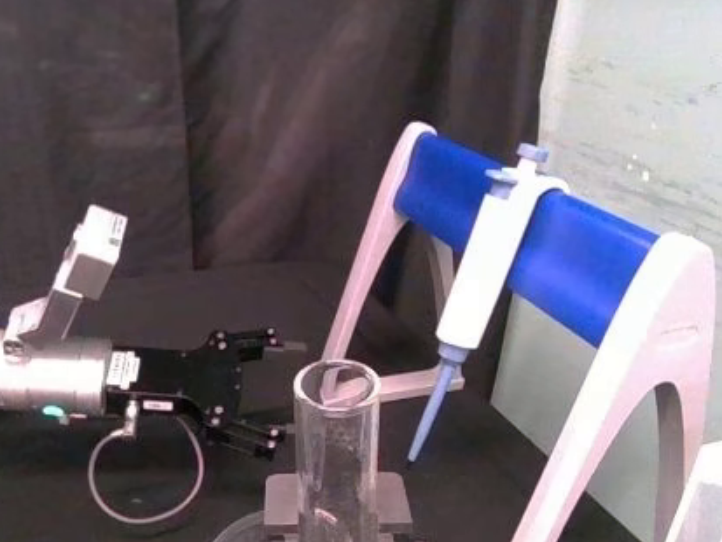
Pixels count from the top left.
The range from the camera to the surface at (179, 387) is 48.5 cm.
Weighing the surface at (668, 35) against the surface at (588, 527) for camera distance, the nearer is the surface at (588, 527).
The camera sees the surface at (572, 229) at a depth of 43.0 cm.
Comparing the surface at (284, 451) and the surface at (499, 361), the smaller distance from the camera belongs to the surface at (284, 451).
